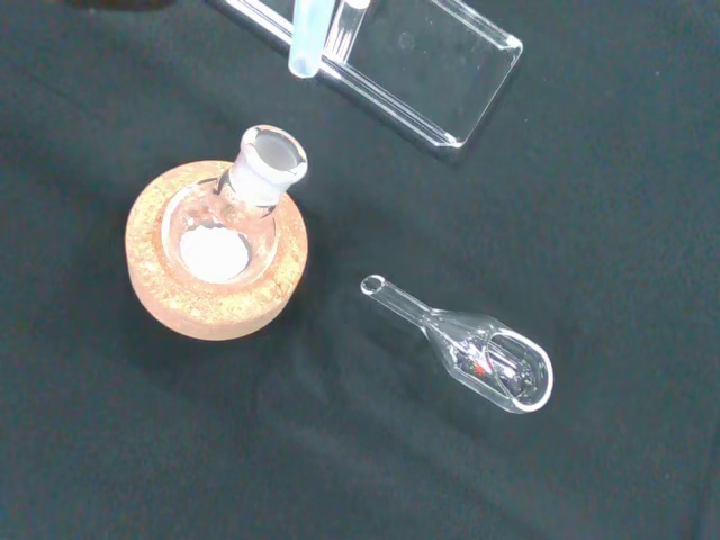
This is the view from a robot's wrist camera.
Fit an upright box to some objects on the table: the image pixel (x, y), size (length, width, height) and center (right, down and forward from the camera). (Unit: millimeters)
1. clear glass funnel: [509, 369]; [106, 34, 15]; [49, 34, 346] mm

